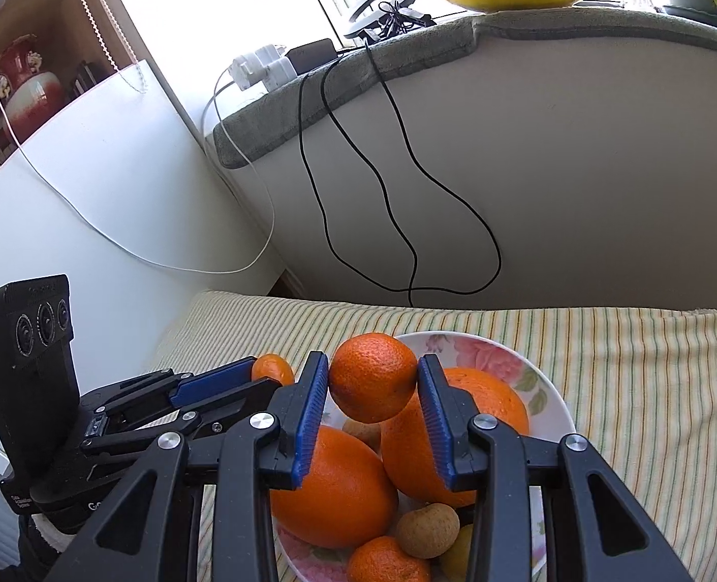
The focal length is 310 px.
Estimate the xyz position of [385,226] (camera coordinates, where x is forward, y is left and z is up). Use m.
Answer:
(0.393, -0.035, 0.083)

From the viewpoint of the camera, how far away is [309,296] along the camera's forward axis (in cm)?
64.3

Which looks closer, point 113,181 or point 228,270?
point 113,181

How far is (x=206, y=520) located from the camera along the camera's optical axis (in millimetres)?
186

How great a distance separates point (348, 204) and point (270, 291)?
0.305 meters

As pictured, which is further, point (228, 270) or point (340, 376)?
point (228, 270)

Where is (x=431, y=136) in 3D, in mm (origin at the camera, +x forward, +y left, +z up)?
(283, -73, 156)

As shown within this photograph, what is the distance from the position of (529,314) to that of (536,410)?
0.084 meters

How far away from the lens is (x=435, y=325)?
0.757 ft

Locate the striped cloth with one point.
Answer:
(647, 394)

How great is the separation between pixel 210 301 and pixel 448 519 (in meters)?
0.411

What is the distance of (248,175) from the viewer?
0.442 m

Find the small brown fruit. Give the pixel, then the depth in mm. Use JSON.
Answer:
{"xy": [427, 529], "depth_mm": 95}

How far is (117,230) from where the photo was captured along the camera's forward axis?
1.160ft

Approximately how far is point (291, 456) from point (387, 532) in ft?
0.320

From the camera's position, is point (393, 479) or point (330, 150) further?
point (330, 150)

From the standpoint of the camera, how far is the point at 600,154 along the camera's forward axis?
0.211 meters

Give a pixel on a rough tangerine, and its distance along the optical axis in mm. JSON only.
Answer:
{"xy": [373, 376], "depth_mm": 110}

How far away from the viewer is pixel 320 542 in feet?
0.373

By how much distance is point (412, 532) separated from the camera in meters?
0.097
